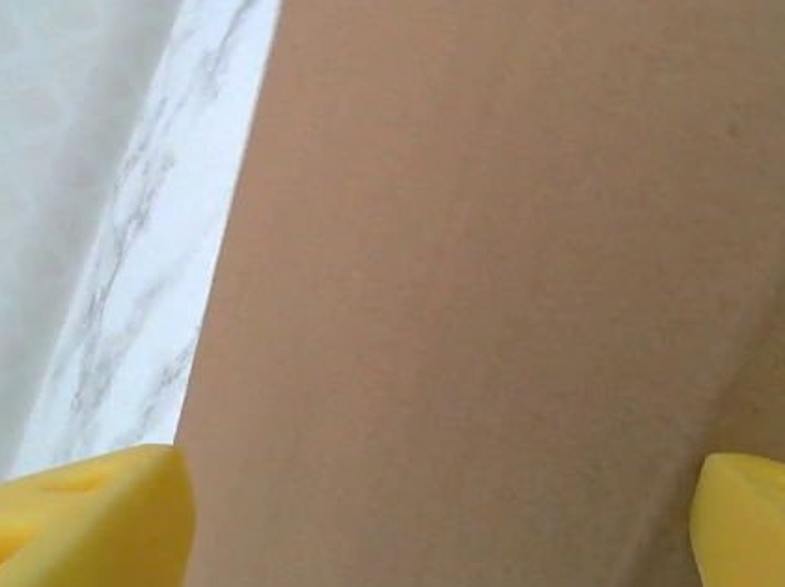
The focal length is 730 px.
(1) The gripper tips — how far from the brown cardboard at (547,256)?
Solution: Estimated at 0.040 metres.
